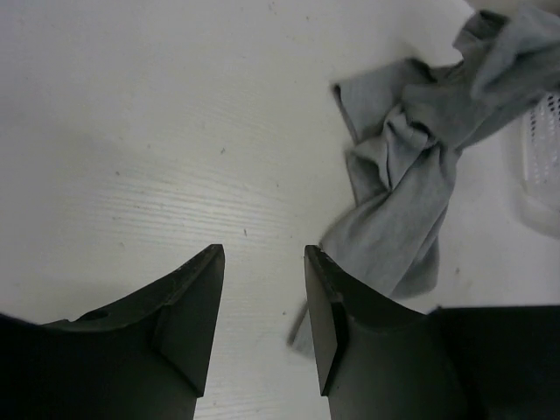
Relative to the end effector, the cloth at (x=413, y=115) falls on the right.
Ignoring sideways offset, the cloth is ahead of the fingertips along the gripper's pointing direction by 0.233 metres.
